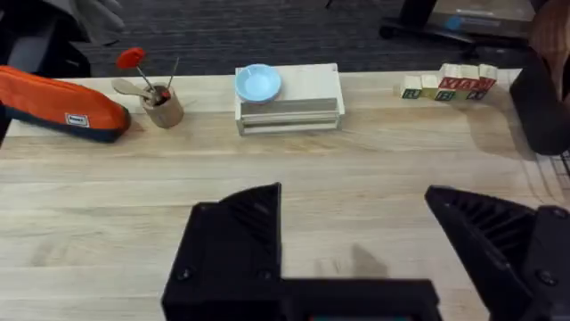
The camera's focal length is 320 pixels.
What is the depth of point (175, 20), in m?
1.984
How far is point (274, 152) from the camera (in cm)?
57.5
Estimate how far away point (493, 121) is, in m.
0.597
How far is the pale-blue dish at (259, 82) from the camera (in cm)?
55.0
